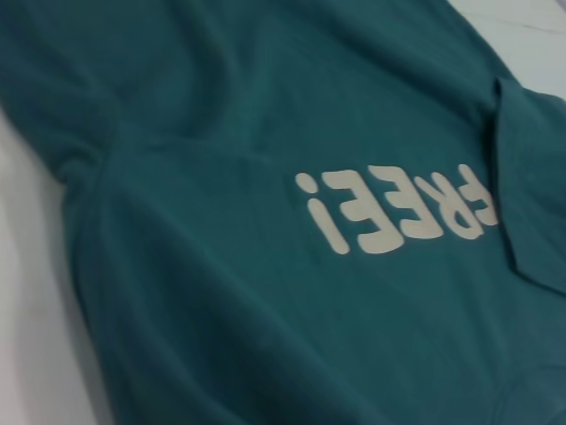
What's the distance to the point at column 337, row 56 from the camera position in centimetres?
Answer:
Approximately 44.6 cm.
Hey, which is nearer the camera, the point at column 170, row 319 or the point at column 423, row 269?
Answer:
The point at column 170, row 319.
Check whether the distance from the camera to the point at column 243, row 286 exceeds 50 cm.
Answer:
No.
